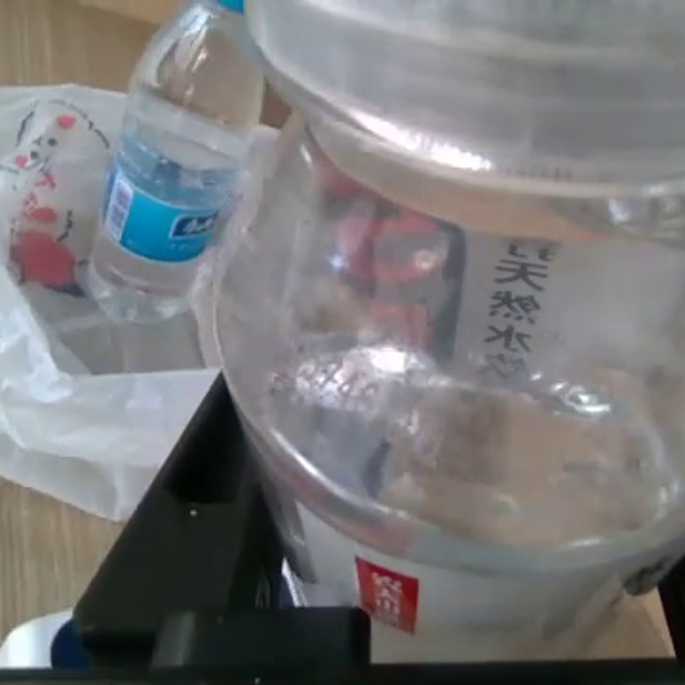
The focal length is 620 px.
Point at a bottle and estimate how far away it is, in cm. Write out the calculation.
Location: (195, 84)
Opposite edges: (118, 145), (242, 173)
Size in the image = √((242 - 118)² + (173 - 145)²) = 127 px
Actual size ≈ 6.2 cm
Distance = focal length × actual size / size in the image = 620 × 6.2 / 127 = 30.3 cm
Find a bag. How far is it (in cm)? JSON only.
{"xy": [50, 391], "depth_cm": 24.6}
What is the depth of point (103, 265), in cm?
34.4
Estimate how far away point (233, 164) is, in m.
0.31
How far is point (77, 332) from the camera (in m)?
0.35
